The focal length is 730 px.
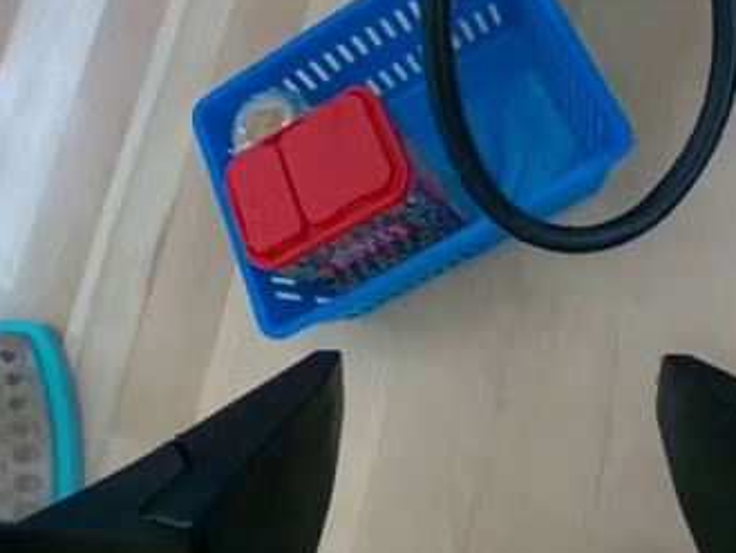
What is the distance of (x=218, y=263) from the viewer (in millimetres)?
366

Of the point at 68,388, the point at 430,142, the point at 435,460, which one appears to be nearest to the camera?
the point at 435,460

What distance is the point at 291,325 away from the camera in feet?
0.898

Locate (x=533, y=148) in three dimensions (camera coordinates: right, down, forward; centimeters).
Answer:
(7.2, -5.5, 30.6)

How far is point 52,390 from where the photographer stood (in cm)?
37.9

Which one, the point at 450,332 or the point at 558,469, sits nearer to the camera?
the point at 558,469

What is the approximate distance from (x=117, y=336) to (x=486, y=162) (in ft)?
0.683

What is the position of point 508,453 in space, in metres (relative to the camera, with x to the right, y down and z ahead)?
(0.057, 0.071, 0.288)

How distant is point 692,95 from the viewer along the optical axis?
28.4 centimetres

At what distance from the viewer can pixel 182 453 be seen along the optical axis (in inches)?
2.91

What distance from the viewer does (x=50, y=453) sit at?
0.368 m

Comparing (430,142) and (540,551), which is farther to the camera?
(430,142)

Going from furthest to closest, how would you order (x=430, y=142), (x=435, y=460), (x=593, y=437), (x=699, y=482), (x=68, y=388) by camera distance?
(x=68, y=388)
(x=430, y=142)
(x=435, y=460)
(x=593, y=437)
(x=699, y=482)

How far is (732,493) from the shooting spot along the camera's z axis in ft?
0.266

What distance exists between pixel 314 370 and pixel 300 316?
17.6 cm

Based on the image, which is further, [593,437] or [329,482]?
[593,437]

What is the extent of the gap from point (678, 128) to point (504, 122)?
0.242ft

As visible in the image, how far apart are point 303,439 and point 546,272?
0.226 metres

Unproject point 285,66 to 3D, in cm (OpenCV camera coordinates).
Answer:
(-3.4, -8.9, 30.7)

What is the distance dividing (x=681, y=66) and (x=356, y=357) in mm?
186

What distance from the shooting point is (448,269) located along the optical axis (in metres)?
0.313

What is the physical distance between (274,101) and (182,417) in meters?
0.159

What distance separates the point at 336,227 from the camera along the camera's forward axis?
0.803ft
